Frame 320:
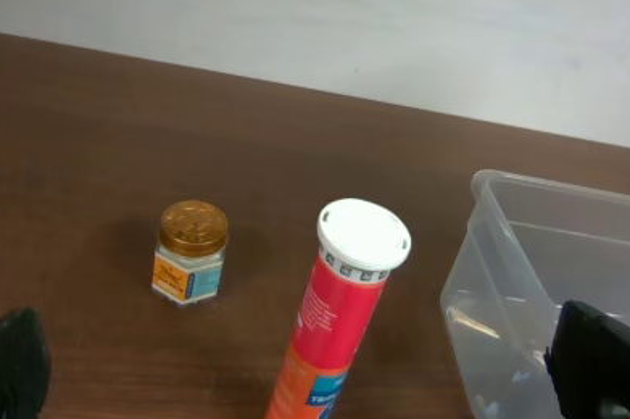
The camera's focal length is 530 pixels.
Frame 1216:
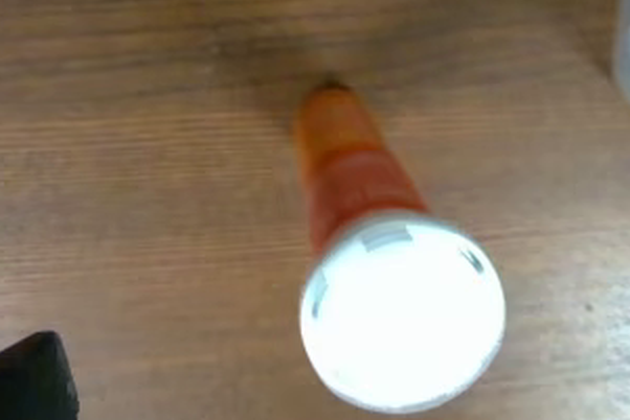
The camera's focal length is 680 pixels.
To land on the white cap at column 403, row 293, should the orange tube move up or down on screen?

down

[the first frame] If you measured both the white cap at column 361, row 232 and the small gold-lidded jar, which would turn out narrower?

white cap

